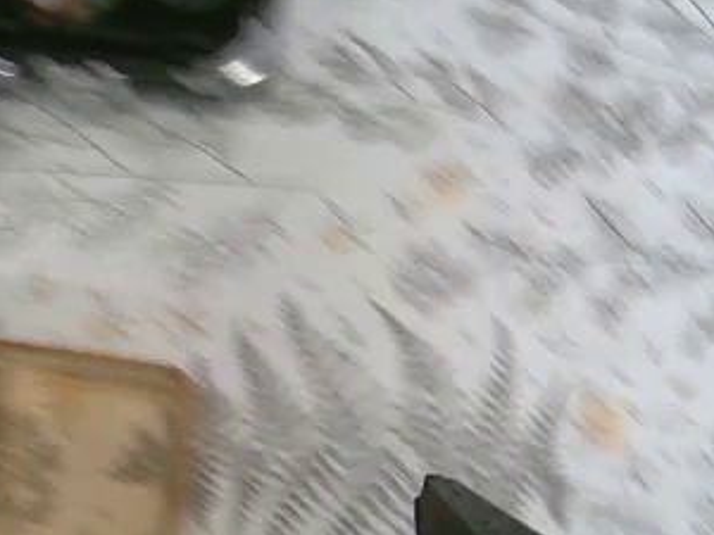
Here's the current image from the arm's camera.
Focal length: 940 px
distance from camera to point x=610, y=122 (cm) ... 34.0
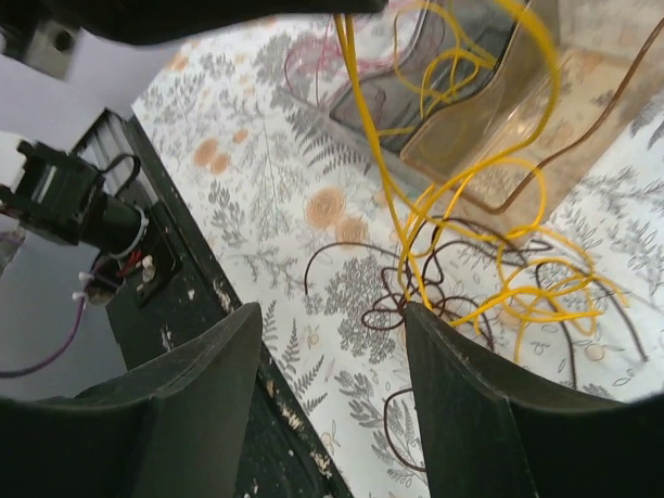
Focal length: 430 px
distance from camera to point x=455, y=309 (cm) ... 28.2
